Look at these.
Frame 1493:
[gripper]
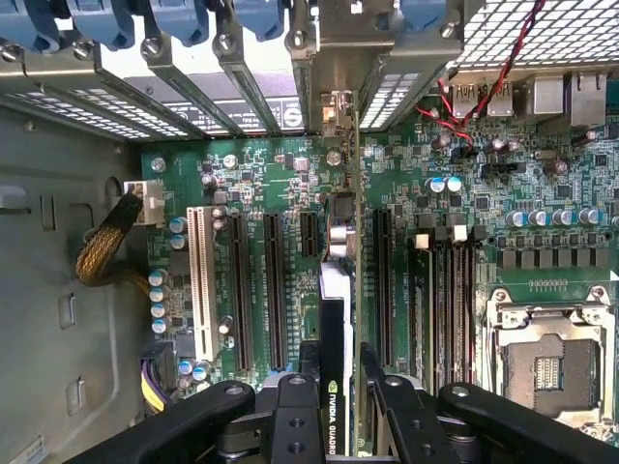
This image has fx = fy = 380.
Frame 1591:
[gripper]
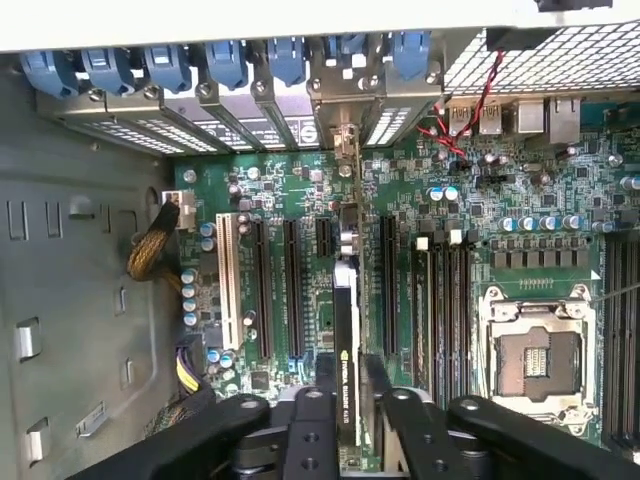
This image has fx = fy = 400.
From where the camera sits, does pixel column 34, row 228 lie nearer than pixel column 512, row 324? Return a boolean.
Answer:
True
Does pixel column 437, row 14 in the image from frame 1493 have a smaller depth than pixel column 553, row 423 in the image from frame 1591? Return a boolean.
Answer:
True
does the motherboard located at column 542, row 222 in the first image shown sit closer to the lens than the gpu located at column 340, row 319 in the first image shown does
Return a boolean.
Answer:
False
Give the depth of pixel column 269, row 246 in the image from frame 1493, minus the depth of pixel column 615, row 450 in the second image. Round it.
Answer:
-4 cm.
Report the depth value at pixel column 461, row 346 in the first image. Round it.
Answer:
22 cm.
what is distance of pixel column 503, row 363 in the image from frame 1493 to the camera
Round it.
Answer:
22 cm.
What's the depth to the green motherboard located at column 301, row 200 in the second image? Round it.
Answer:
25 cm.
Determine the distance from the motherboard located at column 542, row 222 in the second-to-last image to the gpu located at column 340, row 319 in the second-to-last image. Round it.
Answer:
14 cm.
